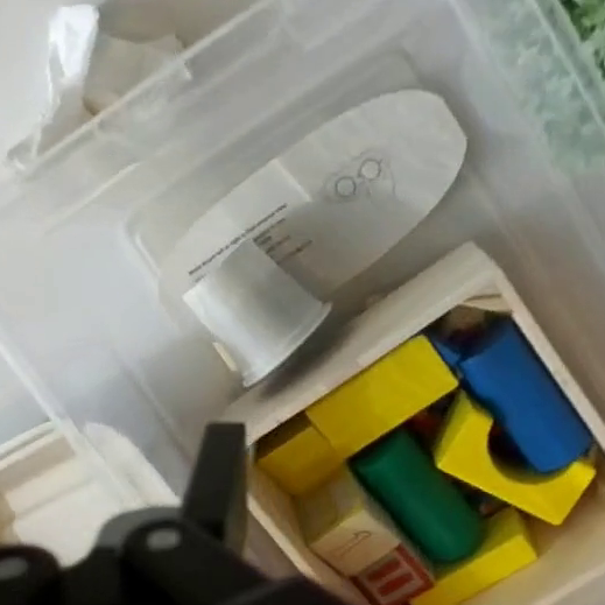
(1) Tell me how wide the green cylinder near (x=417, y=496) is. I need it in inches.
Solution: Around 1.1 in, I'd say.
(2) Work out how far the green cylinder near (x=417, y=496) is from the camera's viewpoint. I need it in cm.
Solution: It's roughly 36.9 cm from the lens.
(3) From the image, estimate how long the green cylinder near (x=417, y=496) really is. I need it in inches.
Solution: About 2.6 in, I think.
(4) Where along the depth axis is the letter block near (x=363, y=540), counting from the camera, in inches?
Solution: About 14.2 in from the camera.
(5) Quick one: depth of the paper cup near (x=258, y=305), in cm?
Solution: Maybe 33.8 cm.
